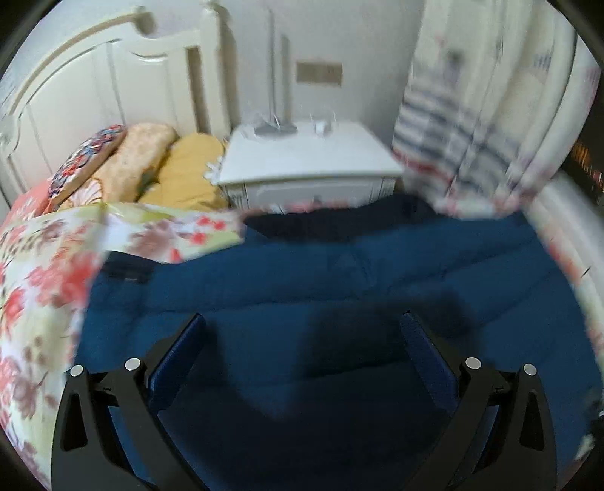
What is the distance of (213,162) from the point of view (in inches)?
24.93

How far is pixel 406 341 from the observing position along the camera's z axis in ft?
0.335

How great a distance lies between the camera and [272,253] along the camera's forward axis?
0.151 meters

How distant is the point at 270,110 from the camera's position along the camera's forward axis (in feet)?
2.510

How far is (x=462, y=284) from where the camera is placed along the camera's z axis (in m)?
0.126

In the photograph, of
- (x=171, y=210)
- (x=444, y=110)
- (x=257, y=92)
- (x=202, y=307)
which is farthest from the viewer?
(x=257, y=92)

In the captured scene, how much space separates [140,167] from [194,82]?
1.266ft

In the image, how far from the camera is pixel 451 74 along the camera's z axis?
1.428 feet

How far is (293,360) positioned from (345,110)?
3.199 ft

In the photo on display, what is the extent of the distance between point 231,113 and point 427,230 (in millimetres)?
881

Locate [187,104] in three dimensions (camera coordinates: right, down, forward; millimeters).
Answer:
(-429, -534, 657)

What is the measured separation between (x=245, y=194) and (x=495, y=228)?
0.578m

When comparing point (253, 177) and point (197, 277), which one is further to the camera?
point (253, 177)

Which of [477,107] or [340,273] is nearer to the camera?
[340,273]

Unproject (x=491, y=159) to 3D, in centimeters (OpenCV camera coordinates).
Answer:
(50.9, -24.4, 44.4)

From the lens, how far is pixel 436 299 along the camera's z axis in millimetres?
120

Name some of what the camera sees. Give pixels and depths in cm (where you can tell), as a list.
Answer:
- dark blue padded jacket (340,287): 13.4 cm
- white nightstand (310,166): 59.8 cm
- floral bedspread (42,287)
- white headboard (94,87)

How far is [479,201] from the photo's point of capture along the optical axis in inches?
11.72
